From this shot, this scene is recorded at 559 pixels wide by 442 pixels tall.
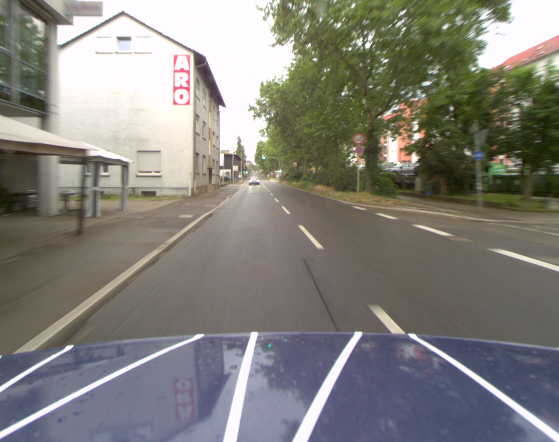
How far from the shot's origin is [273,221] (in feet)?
37.1

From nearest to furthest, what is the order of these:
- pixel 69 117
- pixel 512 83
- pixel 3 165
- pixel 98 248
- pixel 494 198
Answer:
1. pixel 98 248
2. pixel 3 165
3. pixel 512 83
4. pixel 494 198
5. pixel 69 117

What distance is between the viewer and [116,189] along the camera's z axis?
21.0 m

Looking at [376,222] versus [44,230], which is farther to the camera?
[376,222]

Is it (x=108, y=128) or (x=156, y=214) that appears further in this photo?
(x=108, y=128)

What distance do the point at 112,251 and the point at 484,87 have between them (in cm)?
1683

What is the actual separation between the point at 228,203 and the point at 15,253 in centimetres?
1313

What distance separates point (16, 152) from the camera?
4885 mm

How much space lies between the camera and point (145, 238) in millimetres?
7985

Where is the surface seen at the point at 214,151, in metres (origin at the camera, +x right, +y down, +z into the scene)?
(-7.02, -7.47, 31.70)

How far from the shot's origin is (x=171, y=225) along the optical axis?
32.9 feet

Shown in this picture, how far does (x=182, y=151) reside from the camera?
2091 centimetres

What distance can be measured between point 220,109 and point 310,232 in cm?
3076

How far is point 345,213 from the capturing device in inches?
524

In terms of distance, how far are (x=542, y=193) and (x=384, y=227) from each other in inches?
609

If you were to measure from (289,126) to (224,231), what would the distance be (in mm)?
29905

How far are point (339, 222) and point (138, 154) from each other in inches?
644

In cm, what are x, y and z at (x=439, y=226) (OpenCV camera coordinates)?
(491, 12, 1017)

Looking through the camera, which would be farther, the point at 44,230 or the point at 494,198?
the point at 494,198

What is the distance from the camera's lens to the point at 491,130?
15.0 meters

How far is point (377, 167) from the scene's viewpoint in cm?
1759

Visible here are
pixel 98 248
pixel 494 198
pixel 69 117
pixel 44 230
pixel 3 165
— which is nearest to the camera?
pixel 98 248

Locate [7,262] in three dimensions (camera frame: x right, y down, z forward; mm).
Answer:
(-4978, 753, 5385)
